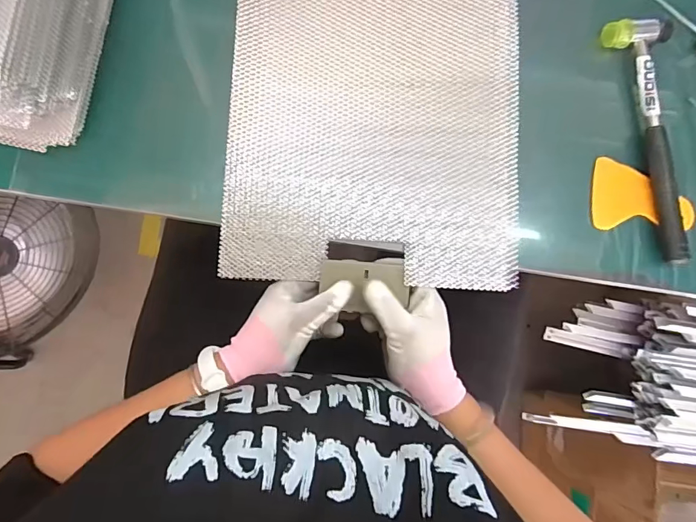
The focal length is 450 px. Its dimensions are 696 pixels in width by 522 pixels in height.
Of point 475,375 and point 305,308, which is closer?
point 305,308

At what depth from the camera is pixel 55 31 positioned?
321mm

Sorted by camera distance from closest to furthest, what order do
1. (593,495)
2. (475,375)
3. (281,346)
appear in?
1. (281,346)
2. (475,375)
3. (593,495)

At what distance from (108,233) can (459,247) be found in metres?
0.83

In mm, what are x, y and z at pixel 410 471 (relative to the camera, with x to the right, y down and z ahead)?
(38, 132, 294)

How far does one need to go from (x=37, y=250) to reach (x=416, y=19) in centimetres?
84.0

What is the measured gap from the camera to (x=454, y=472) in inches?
11.26

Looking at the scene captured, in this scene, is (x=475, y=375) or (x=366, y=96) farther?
(x=475, y=375)

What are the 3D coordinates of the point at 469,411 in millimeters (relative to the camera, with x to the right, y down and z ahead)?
(107, 134, 420)

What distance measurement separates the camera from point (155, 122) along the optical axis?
2.255ft

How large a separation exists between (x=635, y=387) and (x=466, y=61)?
48.5cm

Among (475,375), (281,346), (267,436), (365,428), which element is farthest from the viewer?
(475,375)

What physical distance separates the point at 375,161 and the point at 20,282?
0.80 m

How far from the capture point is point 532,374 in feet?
3.75

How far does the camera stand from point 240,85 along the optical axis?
16.10 inches

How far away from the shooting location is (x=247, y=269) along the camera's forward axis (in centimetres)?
41.3

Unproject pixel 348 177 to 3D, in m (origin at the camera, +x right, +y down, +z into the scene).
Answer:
(-0.002, -0.081, 0.425)

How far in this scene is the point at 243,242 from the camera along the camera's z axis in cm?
41.0

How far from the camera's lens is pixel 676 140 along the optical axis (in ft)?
2.00

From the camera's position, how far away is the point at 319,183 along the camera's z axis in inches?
16.57

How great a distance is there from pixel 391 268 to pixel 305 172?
4.83 inches

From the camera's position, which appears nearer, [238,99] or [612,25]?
[238,99]

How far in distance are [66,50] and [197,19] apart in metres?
0.38
